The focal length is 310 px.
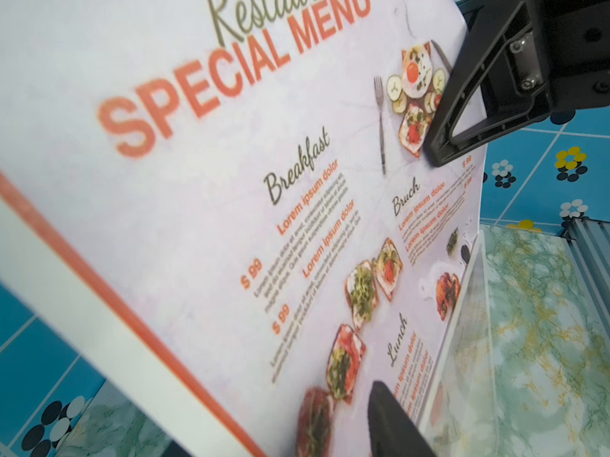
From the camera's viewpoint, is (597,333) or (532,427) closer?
(532,427)

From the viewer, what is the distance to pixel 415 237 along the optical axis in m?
0.17

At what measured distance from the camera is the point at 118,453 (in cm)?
38.3

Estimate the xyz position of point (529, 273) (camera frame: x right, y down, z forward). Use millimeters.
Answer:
(404, 77, 583)

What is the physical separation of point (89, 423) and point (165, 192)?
1.638 ft

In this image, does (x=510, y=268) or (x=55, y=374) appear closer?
(x=55, y=374)

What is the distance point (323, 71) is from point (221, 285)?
7.6 centimetres

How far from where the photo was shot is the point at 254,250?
8.3cm

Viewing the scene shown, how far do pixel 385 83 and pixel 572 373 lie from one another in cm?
53.4

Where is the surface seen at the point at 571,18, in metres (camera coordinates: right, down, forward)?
(0.137, -0.102, 0.164)

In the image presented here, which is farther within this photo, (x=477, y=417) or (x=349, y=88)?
(x=477, y=417)

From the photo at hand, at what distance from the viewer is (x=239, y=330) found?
7.8 cm

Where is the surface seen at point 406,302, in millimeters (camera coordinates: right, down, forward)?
(50, 34, 157)

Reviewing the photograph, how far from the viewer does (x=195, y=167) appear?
0.223 ft

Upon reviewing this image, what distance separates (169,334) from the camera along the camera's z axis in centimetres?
6.3

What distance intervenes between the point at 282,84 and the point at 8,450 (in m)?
0.48

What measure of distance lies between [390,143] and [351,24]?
50mm

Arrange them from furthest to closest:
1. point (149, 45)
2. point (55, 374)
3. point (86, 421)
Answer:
point (86, 421)
point (55, 374)
point (149, 45)

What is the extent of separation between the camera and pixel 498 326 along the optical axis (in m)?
0.51

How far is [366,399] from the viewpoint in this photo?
121mm

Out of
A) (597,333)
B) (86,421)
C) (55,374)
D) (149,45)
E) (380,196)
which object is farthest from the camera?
(597,333)

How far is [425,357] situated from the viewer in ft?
0.54

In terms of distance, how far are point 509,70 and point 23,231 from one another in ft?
0.72
